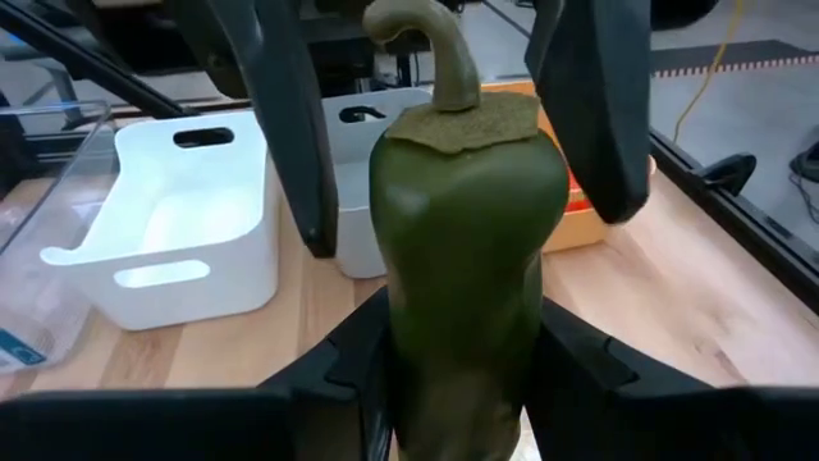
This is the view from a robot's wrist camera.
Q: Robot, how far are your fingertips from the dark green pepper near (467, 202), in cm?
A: The dark green pepper near (467, 202) sits 5.2 cm from the gripper's fingertips.
